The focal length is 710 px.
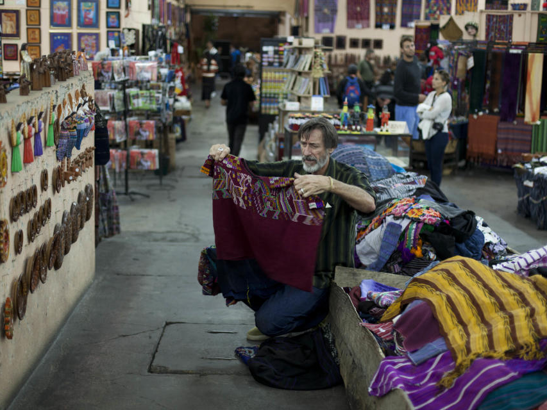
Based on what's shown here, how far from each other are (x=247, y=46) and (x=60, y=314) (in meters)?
28.3

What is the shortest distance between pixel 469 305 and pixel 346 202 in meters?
1.14

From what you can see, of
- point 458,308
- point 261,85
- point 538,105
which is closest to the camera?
point 458,308

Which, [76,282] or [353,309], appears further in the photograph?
[76,282]

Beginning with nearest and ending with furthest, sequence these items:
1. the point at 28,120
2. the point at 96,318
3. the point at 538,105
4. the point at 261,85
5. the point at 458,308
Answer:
the point at 458,308
the point at 28,120
the point at 96,318
the point at 538,105
the point at 261,85

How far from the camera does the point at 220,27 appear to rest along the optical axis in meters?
32.1

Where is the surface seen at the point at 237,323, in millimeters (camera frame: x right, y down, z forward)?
(-268, 888, 5276)

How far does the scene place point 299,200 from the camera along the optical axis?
160 inches

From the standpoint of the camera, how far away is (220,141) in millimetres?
14142

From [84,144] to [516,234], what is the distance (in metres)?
4.91

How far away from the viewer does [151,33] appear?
491 inches

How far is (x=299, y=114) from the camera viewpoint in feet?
29.5

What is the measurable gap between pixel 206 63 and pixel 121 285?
15.3 m

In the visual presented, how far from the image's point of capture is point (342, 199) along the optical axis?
13.9ft

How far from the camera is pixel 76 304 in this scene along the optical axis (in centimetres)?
551

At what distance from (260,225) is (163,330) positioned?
1.29 metres

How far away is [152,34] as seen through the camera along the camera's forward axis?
12612 millimetres

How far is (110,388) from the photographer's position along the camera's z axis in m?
4.16

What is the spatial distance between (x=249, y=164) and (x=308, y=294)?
899 millimetres

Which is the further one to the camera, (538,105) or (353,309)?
(538,105)

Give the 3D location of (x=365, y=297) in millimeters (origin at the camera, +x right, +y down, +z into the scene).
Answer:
(561, 563, 4296)

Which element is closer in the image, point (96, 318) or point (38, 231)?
point (38, 231)

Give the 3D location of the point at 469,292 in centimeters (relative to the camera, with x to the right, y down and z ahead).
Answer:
(95, 42, 343)
